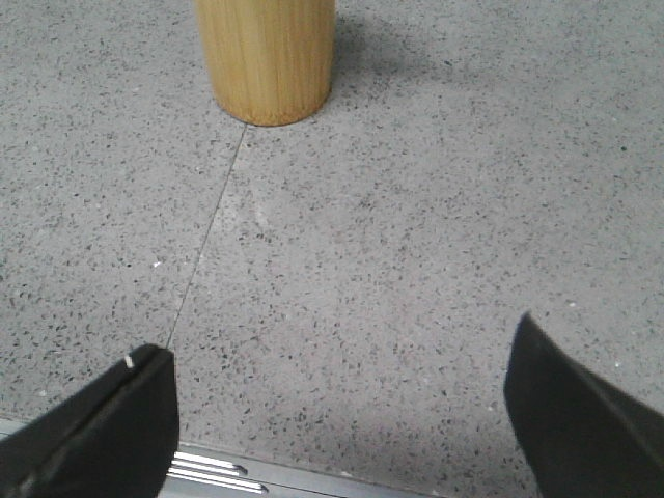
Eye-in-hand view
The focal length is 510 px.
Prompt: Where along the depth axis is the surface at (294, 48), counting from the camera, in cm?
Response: 28.0 cm.

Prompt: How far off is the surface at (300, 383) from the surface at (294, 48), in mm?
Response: 177 mm.

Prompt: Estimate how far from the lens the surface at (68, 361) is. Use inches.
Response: 9.8 in.

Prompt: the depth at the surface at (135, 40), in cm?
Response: 36.5 cm.

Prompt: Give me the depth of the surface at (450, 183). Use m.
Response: 0.308 m.

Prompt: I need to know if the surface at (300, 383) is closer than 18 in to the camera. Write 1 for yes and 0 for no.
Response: 1

